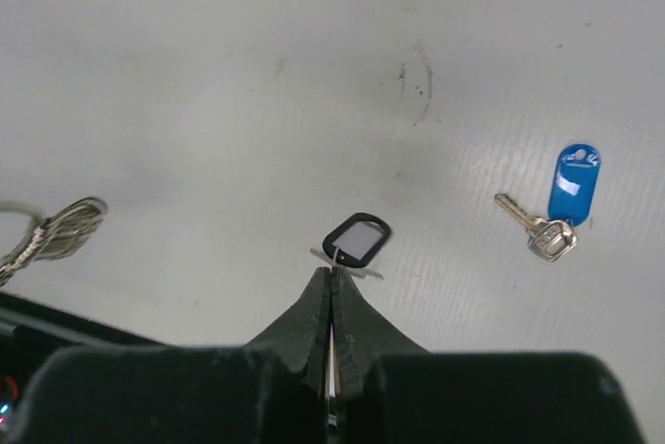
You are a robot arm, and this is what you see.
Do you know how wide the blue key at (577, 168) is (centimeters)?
2.2 centimeters.
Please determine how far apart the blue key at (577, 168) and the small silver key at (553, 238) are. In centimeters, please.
4.2 centimeters.
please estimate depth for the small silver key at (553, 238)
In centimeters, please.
23.7 centimeters.
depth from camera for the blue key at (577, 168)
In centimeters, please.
22.6 centimeters.
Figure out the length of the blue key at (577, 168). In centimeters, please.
4.4 centimeters.
